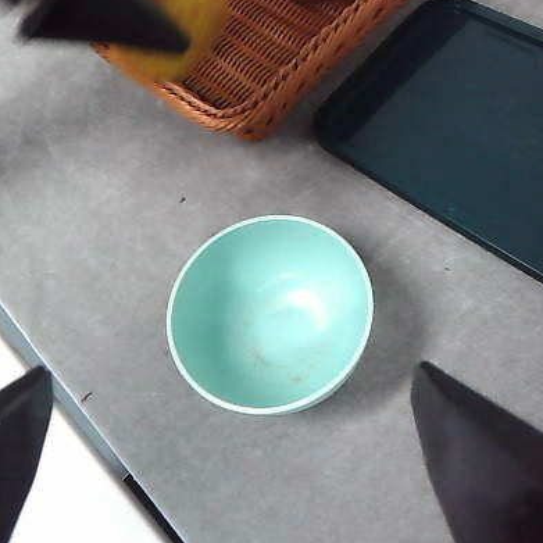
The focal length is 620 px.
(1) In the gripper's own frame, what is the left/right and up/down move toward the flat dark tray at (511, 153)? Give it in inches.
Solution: 7.2 inches right and 1.1 inches down
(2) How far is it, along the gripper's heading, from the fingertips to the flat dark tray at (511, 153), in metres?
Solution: 0.300 metres
